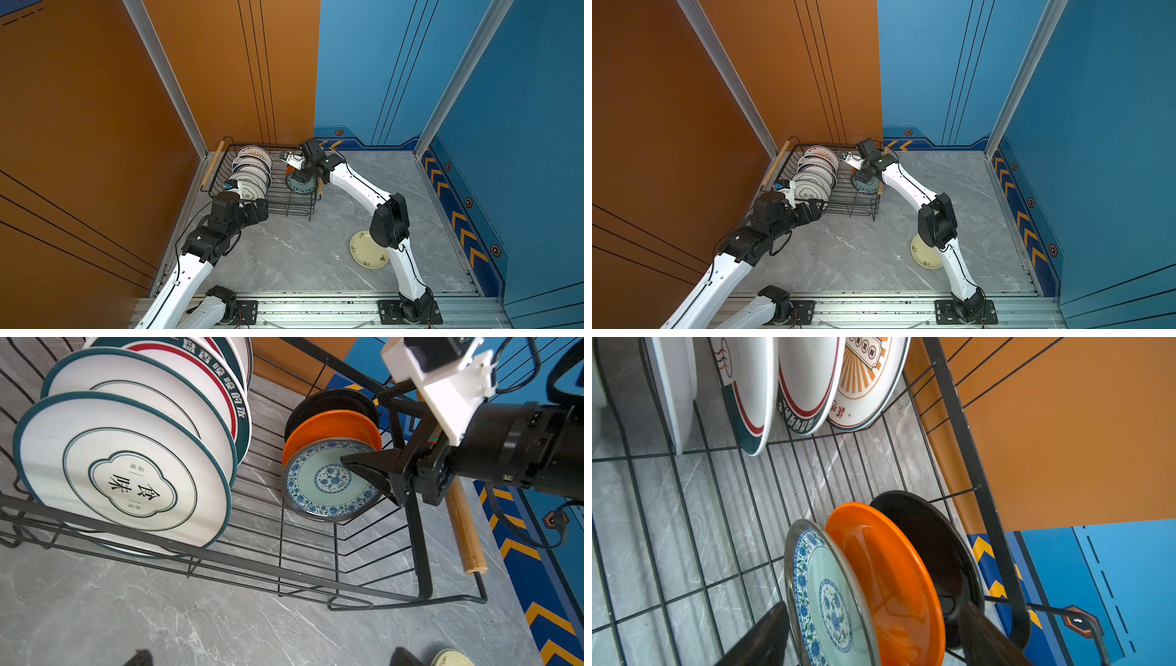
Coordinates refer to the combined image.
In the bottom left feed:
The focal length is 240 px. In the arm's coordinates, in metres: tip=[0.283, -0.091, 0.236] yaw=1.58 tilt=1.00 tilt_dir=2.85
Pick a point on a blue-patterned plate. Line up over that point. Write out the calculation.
Blue-patterned plate: pixel (325, 479)
Where the gripper would land: (187, 659)
Gap right in the image ~ 0.157 m
Gap up in the image ~ 0.224 m
Image right, in the arm's axes = (cos(yaw), sin(yaw)) = (cos(1.58), sin(1.58)) = (-0.009, 1.000)
Image up, in the arm's axes = (-sin(yaw), cos(yaw)) = (-1.000, -0.009)
Move = gap right * image right + gap up * image up = 0.157 * (-0.009, 1.000) + 0.224 * (-1.000, -0.009) = (-0.225, 0.155) m
New position = tip + move = (0.283, -0.091) + (-0.225, 0.155) = (0.058, 0.064) m
Length of the move = sqrt((-0.225)**2 + 0.155**2) = 0.273 m
Lined up before moving (within 0.02 m)? 0.273 >= 0.02, so no
